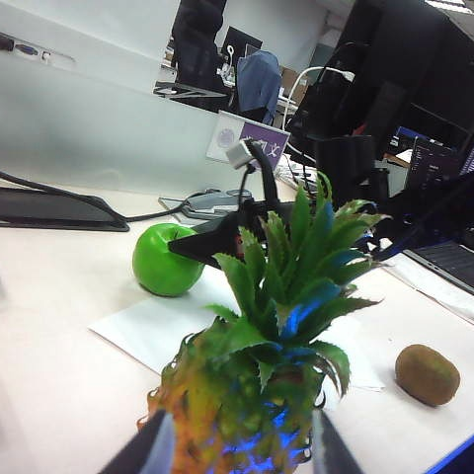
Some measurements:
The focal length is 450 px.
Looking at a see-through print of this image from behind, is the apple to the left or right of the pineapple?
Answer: Right
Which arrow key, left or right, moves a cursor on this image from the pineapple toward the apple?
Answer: Left
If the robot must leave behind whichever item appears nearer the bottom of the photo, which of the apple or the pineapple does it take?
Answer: The apple
